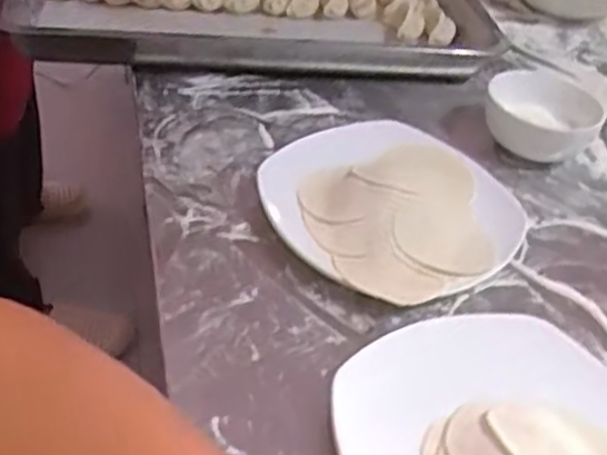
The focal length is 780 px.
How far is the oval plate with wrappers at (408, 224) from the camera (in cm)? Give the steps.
Opposite edges: (281, 147), (491, 277)
Physical span ≈ 18.7 cm
Span in pixels = √((491 − 281)² + (277 − 147)²) = 247 px
Depth = focal length × physical span ÷ span in pixels = 780 × 18.7 ÷ 247 = 59.1 cm
